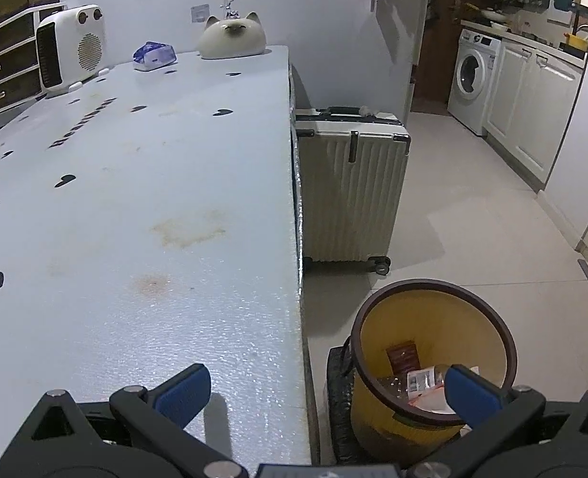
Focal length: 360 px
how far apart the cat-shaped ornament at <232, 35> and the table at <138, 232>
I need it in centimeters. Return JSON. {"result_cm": 73.9}
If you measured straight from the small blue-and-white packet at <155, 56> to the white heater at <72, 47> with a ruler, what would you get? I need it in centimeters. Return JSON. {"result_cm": 24.4}
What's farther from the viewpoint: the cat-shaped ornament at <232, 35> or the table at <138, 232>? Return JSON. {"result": "cat-shaped ornament"}
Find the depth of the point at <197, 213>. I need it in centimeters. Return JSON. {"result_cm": 27.1}
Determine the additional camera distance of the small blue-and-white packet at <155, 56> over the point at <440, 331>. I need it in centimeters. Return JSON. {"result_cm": 20.5}
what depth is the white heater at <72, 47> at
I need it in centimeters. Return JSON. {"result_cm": 70.6}
